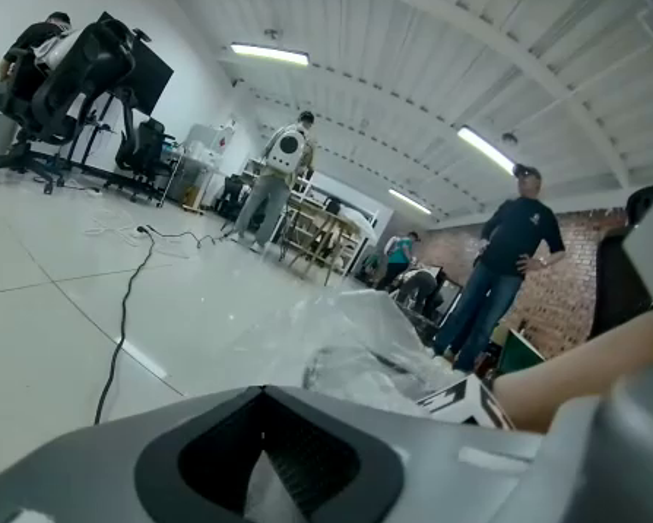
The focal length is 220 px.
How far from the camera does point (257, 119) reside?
5117 mm

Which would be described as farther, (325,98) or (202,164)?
(325,98)

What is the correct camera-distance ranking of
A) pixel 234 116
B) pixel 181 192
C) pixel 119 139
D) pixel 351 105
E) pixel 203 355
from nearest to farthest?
pixel 203 355, pixel 119 139, pixel 181 192, pixel 351 105, pixel 234 116

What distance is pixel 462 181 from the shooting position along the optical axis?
4.152 metres

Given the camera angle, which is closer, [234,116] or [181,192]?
[181,192]

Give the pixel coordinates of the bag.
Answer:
(367, 339)

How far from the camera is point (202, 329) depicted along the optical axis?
0.520 meters

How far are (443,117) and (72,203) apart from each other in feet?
13.773

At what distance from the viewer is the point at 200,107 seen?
3161 mm

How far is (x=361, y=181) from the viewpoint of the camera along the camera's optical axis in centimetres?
548.9

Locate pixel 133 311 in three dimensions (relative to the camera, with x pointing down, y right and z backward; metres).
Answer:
(0.119, -0.466, -0.398)

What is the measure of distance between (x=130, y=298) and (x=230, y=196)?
478.4 cm

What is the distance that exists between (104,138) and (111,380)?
316.5 cm

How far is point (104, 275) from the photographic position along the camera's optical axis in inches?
17.23

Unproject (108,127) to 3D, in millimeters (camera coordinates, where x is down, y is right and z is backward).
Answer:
(-1593, -2231, -1488)

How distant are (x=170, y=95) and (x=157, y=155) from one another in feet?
3.391

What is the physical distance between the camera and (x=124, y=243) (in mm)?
710

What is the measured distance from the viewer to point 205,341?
482 mm
